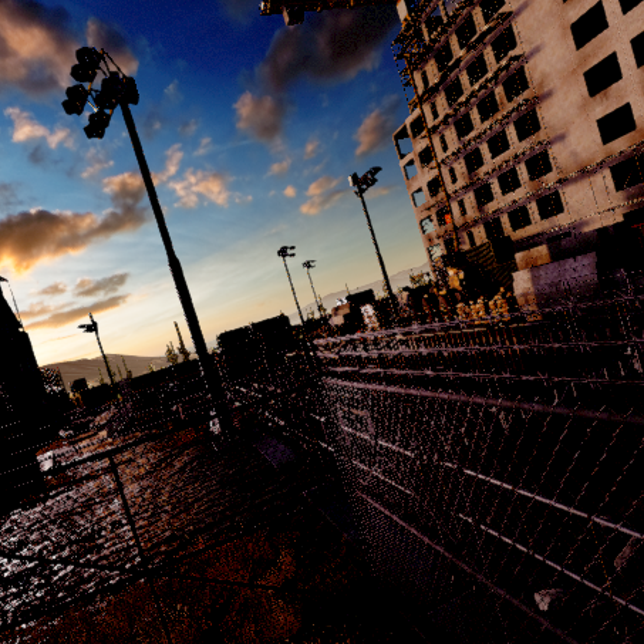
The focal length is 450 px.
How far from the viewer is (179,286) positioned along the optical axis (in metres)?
13.3

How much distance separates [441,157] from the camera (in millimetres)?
57554

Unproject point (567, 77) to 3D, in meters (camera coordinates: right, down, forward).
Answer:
(20.89, -20.78, 40.31)

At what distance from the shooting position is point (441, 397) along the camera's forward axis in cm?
246

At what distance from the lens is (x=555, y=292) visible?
18563 millimetres

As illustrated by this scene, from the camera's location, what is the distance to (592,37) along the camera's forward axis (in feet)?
132

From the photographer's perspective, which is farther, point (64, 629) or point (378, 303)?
point (378, 303)

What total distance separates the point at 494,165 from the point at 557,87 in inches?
391

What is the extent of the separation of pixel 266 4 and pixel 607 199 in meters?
54.1

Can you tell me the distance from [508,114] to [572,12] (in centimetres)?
900

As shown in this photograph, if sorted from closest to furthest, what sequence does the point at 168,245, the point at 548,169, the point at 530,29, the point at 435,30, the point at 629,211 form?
the point at 168,245 < the point at 629,211 < the point at 530,29 < the point at 548,169 < the point at 435,30

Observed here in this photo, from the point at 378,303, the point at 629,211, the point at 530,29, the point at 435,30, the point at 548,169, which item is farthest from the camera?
the point at 435,30

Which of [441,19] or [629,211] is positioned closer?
[629,211]

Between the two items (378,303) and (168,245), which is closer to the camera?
(168,245)

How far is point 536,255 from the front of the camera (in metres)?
19.7

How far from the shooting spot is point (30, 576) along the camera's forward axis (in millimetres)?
7735

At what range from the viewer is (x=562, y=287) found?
1818 centimetres

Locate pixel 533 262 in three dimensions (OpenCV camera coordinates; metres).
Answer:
(9.04, -2.53, 19.93)

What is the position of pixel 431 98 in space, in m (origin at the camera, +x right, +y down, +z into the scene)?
(13.10, -26.83, 56.31)

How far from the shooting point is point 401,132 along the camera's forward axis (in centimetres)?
6545

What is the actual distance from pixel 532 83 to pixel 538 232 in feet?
44.9

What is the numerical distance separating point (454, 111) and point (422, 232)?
56.5ft

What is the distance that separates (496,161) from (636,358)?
1741 inches
